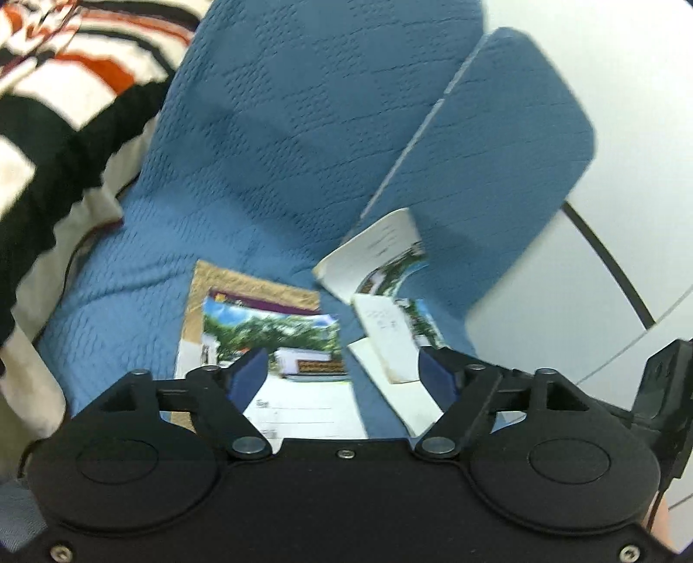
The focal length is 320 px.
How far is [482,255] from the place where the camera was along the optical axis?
23.71 inches

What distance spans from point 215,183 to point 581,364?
792 millimetres

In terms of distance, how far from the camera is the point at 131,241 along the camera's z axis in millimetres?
388

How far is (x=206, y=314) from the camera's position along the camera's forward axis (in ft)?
1.146

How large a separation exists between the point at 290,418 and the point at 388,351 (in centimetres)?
24.5

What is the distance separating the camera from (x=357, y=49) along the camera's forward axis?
14.61 inches

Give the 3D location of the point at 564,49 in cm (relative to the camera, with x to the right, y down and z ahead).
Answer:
(61.5, -63.2, 56.8)

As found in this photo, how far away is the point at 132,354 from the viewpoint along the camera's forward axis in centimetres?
29.8

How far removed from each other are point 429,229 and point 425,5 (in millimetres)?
375

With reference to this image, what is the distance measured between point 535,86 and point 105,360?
2.308 ft

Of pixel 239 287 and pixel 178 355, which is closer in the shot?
pixel 178 355

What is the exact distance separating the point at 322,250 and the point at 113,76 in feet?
1.583

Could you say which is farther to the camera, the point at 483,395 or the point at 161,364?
the point at 161,364

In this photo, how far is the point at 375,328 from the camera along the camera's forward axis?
54.9cm

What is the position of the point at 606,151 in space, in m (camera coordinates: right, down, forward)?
(0.600, -0.282, 0.513)

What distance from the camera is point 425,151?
0.454 metres

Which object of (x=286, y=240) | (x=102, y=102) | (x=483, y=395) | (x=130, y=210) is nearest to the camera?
(x=483, y=395)

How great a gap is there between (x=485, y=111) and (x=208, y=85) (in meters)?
0.413

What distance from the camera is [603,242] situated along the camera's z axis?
52.4 centimetres

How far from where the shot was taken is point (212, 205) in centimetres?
49.8

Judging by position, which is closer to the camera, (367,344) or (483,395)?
(483,395)

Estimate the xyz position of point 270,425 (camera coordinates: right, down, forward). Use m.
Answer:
(-0.079, 0.160, 0.310)

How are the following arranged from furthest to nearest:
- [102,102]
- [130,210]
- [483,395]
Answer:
[130,210], [102,102], [483,395]
